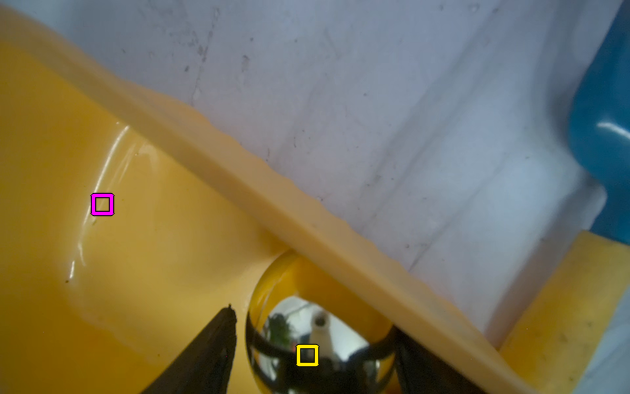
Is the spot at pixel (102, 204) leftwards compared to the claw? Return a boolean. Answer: True
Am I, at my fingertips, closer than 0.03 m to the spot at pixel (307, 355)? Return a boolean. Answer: True
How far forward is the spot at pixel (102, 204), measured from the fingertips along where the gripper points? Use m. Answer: 0.044
